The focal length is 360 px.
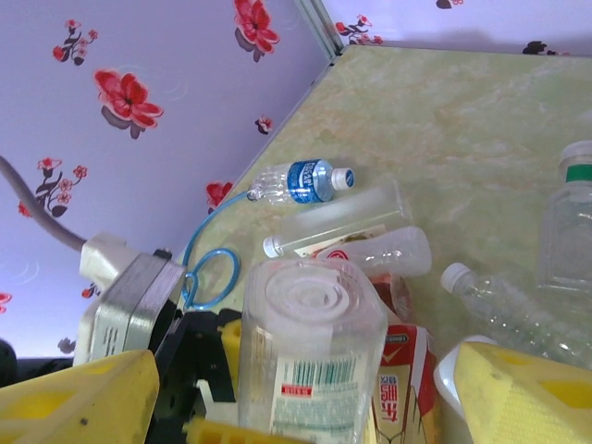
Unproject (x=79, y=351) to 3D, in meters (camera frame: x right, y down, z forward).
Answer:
(-0.088, 0.051, 0.143)

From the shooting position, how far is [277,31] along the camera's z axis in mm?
708

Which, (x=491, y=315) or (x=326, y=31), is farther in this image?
(x=326, y=31)

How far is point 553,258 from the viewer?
1.121 feet

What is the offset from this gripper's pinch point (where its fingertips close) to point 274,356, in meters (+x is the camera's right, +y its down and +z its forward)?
(-0.012, 0.019, 0.056)

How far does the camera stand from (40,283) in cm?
61.5

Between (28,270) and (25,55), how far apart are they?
0.337 metres

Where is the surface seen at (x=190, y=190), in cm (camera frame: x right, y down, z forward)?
(-21.8, -6.5, 72.3)

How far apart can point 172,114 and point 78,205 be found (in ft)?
0.742

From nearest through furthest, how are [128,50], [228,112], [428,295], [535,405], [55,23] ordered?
[535,405] < [428,295] < [55,23] < [128,50] < [228,112]

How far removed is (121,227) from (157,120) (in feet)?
0.679

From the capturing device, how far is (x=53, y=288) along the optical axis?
0.630 meters

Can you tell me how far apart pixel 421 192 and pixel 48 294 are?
64.5 centimetres

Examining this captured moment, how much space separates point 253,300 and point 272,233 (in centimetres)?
42.2

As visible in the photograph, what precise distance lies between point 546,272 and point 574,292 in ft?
0.091

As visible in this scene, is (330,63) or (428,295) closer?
(428,295)

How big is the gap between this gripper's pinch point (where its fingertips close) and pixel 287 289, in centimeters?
6.9

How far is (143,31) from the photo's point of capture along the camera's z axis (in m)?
0.571

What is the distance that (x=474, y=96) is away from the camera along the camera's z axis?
19.76 inches

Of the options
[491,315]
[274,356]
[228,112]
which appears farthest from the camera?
[228,112]

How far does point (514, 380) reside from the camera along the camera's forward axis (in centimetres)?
6.9

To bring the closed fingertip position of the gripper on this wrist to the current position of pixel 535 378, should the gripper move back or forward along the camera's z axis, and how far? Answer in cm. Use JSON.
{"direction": "back", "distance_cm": 2.4}

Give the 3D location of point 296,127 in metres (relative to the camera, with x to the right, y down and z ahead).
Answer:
(-0.004, -0.182, 0.686)

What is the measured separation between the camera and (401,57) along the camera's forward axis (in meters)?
0.627

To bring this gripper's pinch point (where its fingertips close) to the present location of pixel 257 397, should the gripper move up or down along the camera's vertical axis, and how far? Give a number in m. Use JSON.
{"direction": "down", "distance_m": 0.042}

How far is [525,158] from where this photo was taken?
421 mm

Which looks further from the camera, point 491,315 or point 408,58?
point 408,58
